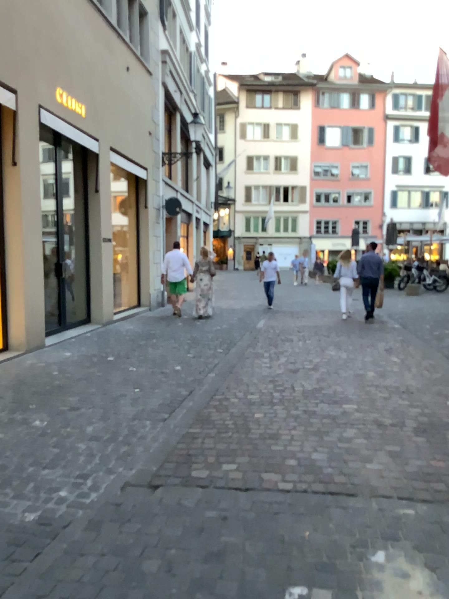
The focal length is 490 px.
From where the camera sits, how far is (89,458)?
3.33 metres

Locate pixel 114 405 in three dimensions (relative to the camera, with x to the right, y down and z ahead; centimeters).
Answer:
(-98, 101, 446)

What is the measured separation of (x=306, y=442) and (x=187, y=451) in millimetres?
856

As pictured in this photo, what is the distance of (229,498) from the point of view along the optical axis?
2.73m

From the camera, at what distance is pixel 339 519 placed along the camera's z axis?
2480 mm

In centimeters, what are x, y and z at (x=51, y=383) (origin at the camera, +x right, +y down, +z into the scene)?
(-172, 91, 493)

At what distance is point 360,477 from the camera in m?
2.98

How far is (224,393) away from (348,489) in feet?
6.87

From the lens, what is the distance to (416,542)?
7.45 feet

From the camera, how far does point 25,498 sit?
9.03 feet

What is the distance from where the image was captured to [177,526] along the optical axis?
2447mm

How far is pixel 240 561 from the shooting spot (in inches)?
85.0

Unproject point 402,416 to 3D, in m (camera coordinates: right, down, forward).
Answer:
(1.47, 1.02, 4.07)

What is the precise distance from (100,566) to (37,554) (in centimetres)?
32

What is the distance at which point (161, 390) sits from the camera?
4879 millimetres
